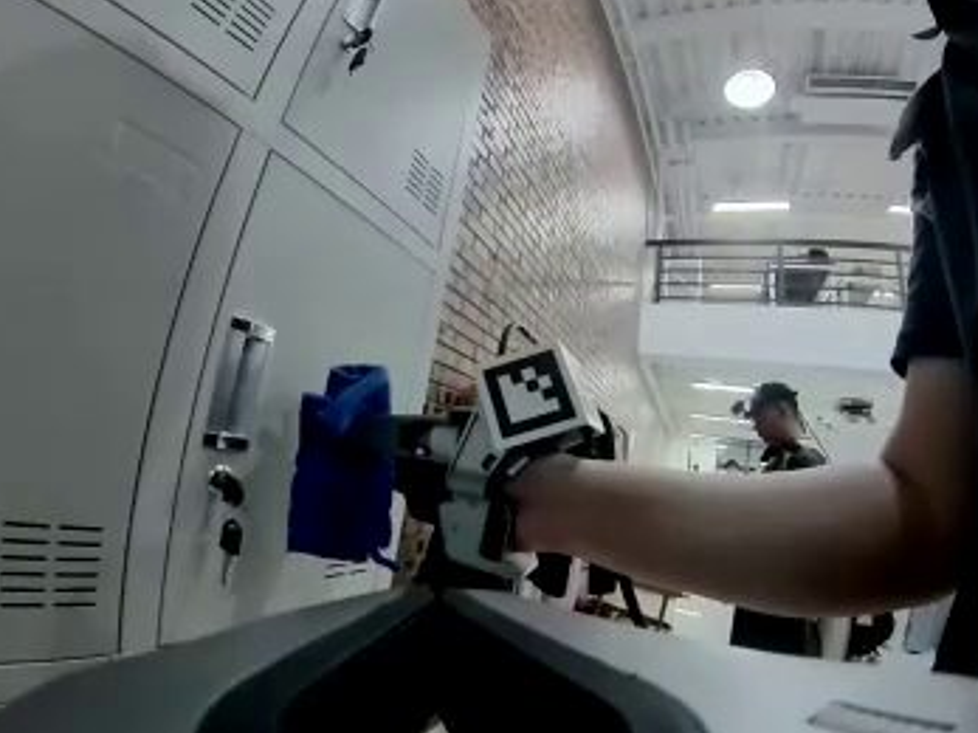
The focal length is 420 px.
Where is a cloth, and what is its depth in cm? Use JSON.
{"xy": [339, 466], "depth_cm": 33.4}
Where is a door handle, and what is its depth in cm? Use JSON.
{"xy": [238, 382], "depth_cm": 32.2}
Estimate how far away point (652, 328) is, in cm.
435.4
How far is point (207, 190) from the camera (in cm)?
28.2
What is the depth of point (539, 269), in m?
2.01
